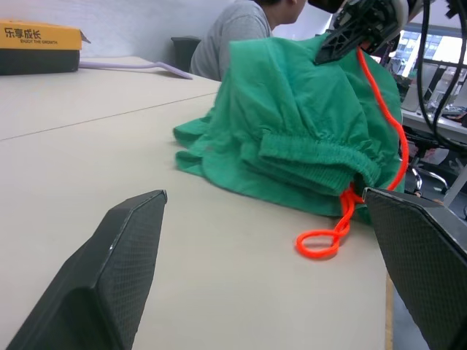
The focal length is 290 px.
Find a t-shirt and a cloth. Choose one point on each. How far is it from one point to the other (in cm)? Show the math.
T-shirt: at (242, 21), depth ~ 88.5 cm
Cloth: at (295, 129), depth ~ 25.8 cm
Difference in the image plane ~ 43.7 cm
Depth difference = 88.5 - 25.8 = 62.7 cm
Total distance = sqrt(difference in the image plane**2 + depth difference**2) = sqrt(43.7**2 + 62.7**2) = 76.4 cm
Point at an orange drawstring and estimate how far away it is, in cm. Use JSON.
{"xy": [349, 198], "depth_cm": 26.4}
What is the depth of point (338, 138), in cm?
25.6
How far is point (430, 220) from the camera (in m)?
0.068
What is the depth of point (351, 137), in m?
0.256
